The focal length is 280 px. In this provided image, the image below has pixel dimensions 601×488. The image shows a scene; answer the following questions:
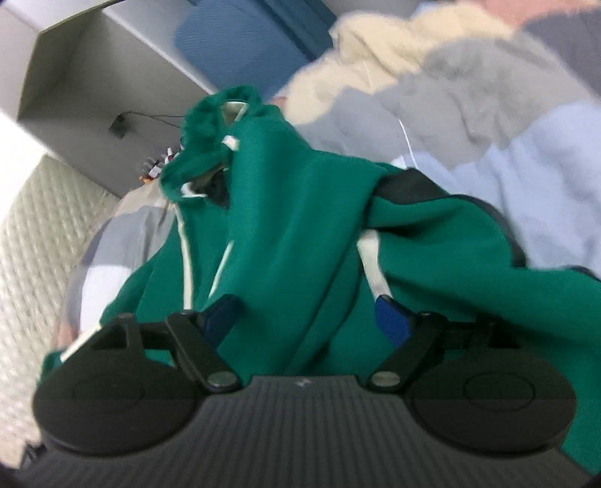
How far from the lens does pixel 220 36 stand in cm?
95.5

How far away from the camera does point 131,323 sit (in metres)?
0.079

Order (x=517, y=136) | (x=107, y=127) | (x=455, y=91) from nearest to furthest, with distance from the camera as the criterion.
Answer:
1. (x=517, y=136)
2. (x=455, y=91)
3. (x=107, y=127)

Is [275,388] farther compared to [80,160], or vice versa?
[80,160]

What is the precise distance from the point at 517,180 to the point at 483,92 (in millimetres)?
101

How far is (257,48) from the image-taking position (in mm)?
1002

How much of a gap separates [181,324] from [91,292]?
63.2cm

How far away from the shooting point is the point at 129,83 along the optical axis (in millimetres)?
1017

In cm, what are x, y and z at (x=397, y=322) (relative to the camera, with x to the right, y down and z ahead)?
(3.7, 3.4, 10.4)

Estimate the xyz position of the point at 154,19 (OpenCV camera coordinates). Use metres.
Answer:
(-0.775, -1.122, 0.956)

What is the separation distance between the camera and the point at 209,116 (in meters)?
0.517

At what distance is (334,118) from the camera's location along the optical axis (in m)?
0.336

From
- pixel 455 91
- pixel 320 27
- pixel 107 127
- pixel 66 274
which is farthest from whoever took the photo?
pixel 320 27

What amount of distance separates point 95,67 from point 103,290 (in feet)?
3.890

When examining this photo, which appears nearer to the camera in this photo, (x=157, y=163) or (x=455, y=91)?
(x=455, y=91)

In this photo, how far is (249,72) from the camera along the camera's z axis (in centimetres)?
107.1

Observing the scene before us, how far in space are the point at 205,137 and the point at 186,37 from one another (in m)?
0.899

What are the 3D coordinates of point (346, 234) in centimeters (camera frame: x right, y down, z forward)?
(2.4, -0.2, 15.6)

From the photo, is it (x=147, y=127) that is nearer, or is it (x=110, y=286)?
(x=110, y=286)

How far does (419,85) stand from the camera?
0.850 feet

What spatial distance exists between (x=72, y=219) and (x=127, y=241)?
51.7 cm

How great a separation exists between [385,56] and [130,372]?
0.395 meters

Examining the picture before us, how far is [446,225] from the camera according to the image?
0.401 ft
